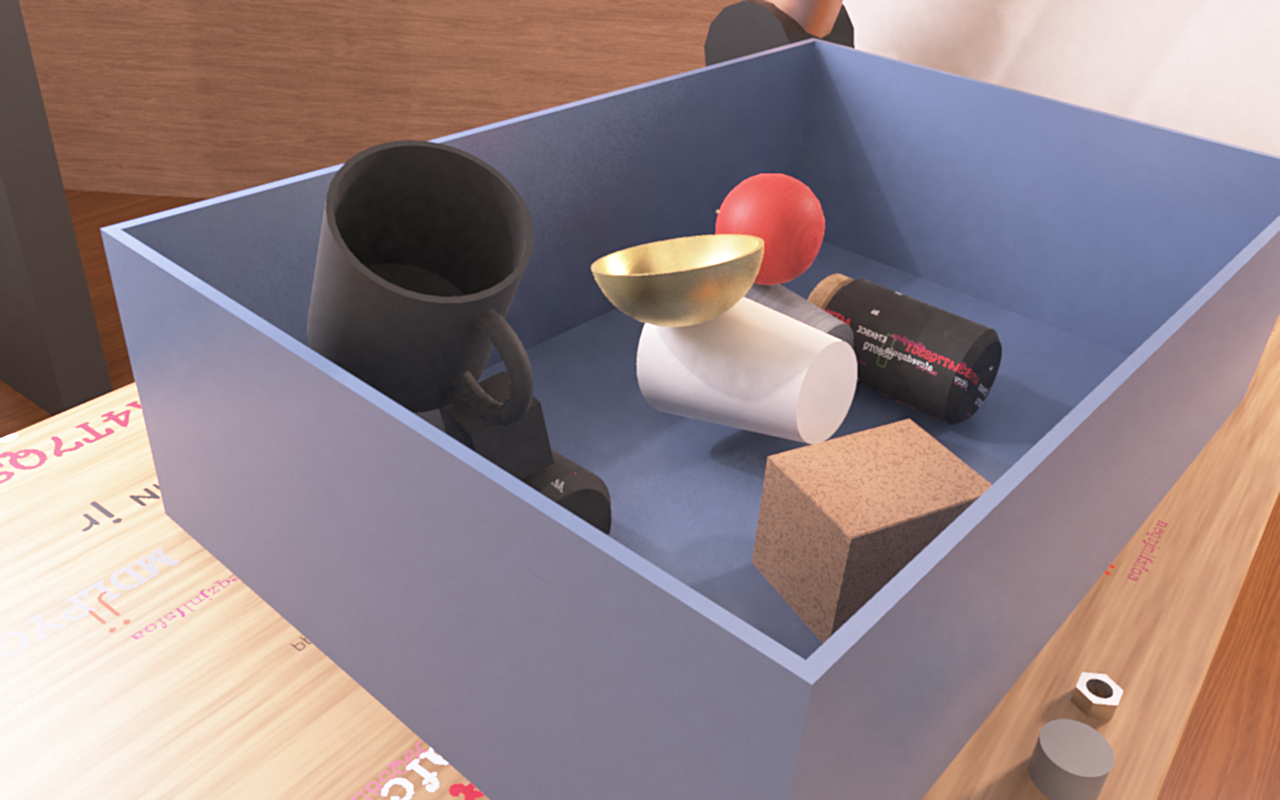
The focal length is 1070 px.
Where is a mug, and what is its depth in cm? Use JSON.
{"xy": [425, 248], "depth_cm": 51.0}
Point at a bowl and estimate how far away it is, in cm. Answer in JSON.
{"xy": [680, 287], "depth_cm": 54.2}
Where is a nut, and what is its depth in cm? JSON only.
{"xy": [1099, 689], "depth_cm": 51.8}
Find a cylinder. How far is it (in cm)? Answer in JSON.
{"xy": [1070, 761], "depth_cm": 46.0}
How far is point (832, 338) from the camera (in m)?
0.582
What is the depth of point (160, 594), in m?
0.541
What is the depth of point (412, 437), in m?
0.382
